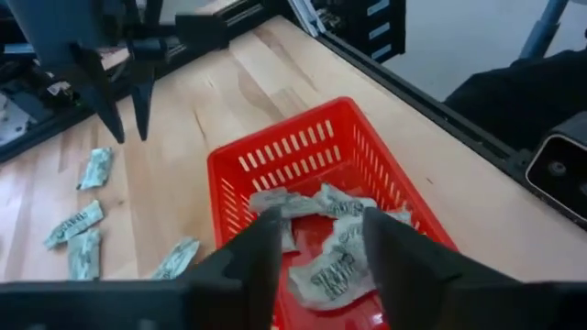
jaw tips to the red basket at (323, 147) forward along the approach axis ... 127 mm
